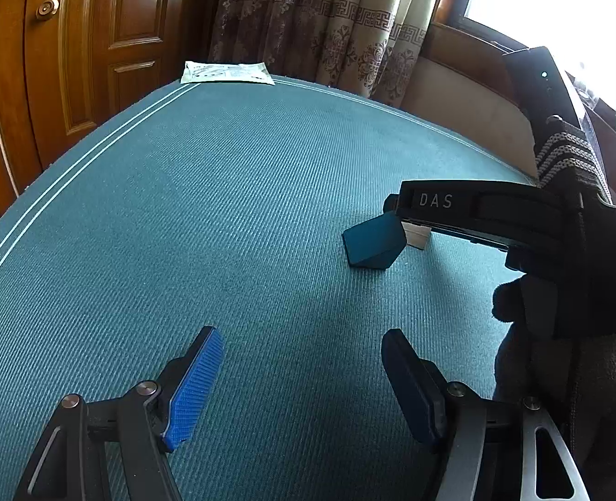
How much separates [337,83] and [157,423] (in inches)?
29.41

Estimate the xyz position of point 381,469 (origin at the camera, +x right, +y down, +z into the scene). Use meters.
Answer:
(0.033, 0.096, 0.094)

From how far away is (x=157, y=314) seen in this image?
120 millimetres

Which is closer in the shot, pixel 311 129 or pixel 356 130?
pixel 311 129

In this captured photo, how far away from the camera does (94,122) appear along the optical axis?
660 millimetres

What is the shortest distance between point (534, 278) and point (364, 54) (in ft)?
2.166

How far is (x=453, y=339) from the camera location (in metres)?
0.151

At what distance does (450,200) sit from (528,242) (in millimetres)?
36

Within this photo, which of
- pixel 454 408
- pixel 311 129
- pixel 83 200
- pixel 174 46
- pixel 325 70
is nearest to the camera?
pixel 454 408

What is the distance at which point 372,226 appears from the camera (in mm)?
169

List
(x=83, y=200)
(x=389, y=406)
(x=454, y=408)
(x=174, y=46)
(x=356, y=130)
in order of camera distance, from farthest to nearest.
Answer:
1. (x=174, y=46)
2. (x=356, y=130)
3. (x=83, y=200)
4. (x=389, y=406)
5. (x=454, y=408)

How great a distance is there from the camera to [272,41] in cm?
59.8

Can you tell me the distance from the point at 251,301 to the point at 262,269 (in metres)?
0.021

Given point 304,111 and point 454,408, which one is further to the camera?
point 304,111

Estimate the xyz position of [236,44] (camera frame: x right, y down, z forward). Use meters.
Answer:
(-0.201, -0.595, 0.636)

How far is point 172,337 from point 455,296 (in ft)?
0.578

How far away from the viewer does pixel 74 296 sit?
0.364 feet

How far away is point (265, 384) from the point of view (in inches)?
4.44

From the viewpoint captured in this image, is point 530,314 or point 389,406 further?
point 389,406

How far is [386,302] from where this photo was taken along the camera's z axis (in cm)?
15.9

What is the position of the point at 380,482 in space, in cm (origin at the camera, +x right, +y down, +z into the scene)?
(3.3, 10.1, 9.0)

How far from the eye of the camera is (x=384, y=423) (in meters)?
0.110

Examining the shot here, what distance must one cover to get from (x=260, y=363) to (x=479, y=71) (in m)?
0.728
